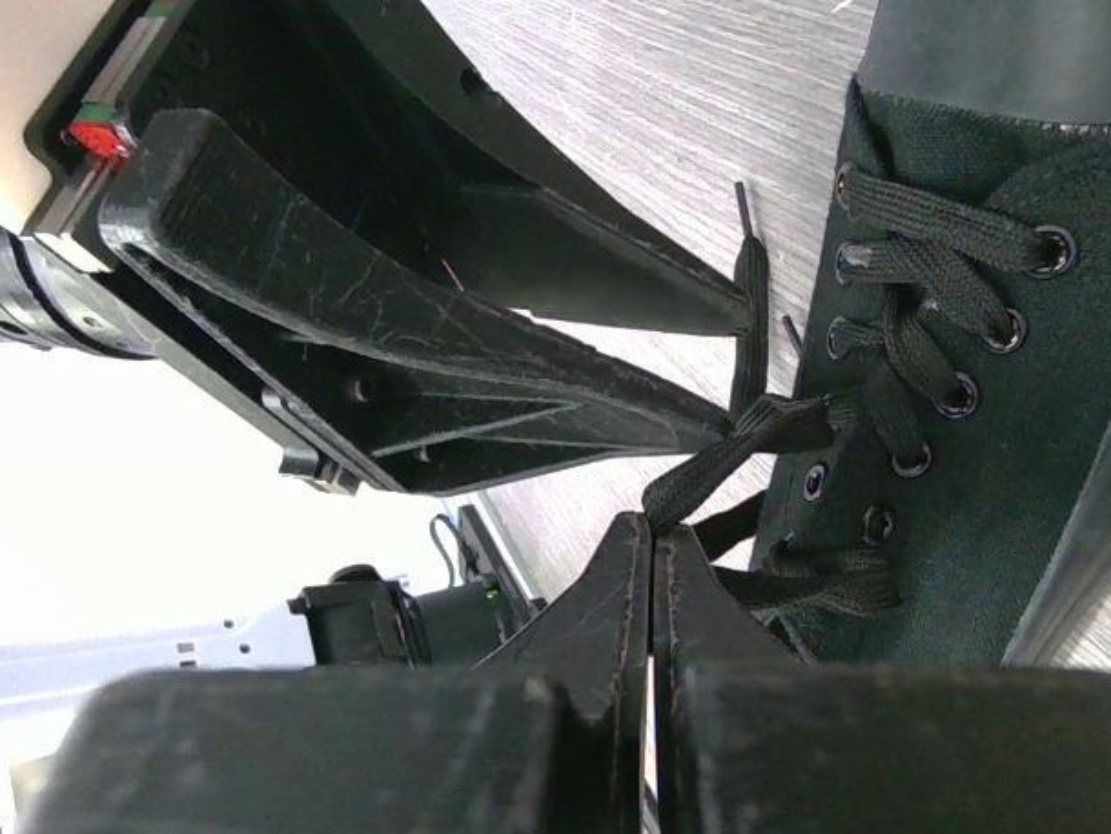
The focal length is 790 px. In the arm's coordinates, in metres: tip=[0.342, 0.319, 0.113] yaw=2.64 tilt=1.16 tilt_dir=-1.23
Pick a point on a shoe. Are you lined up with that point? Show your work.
Shoe: pixel (1071, 210)
Spot straight below the gripper: (829, 495)
Error right in the picture ≈ 0.041 m
Error up in the picture ≈ 0.058 m
Picture right, in the arm's axes = (cos(yaw), sin(yaw)) = (cos(2.64), sin(2.64)) = (-0.877, 0.481)
Picture up, in the arm's axes = (-sin(yaw), cos(yaw)) = (-0.481, -0.877)
Move = error right × picture right + error up × picture up = 0.041 × (-0.877, 0.481) + 0.058 × (-0.481, -0.877) = (-0.064, -0.031) m
Target = tip + move = (0.342, 0.319) + (-0.064, -0.031) = (0.278, 0.288) m
Length of the move = √((-0.064)² + (-0.031)²) = 0.071 m
Lined up (within 0.02 m)? 0.071 ≥ 0.02, so no
